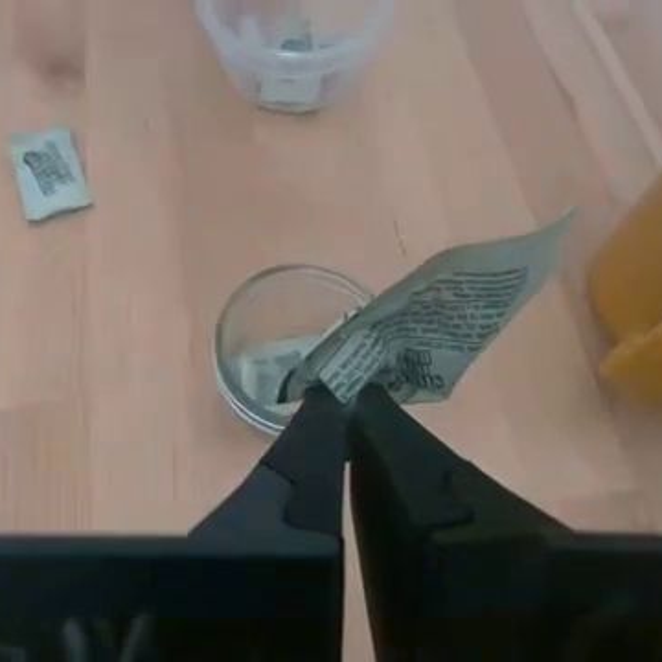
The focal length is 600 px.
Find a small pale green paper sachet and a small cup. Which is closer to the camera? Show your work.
Small pale green paper sachet: pixel (45, 159), depth ≈ 32.0 cm
Small cup: pixel (289, 302), depth ≈ 24.6 cm
Comparison: 24.6 < 32.0
Answer: small cup
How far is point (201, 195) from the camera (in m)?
0.315
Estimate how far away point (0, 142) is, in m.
0.326
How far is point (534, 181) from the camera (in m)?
0.325
